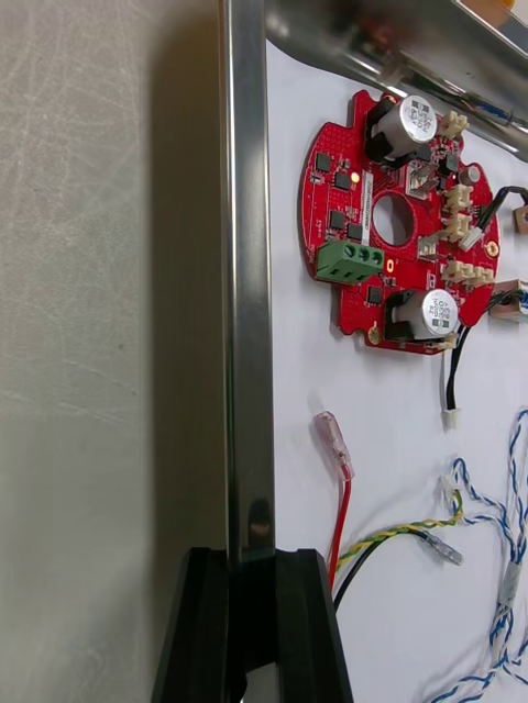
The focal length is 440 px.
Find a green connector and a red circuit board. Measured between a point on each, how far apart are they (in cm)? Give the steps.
Green connector: at (336, 261), depth ≈ 14.1 cm
Red circuit board: at (347, 149), depth ≈ 15.4 cm
Offset in the image plane ≈ 4.3 cm
Depth offset = 15.4 - 14.1 = 1.3 cm
Straight-line distance = √(offset in the image plane² + depth offset²) = √(4.3² + 1.3²) = 4.5 cm
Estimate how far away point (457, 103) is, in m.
0.181
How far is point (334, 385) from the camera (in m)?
0.156
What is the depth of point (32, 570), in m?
0.098
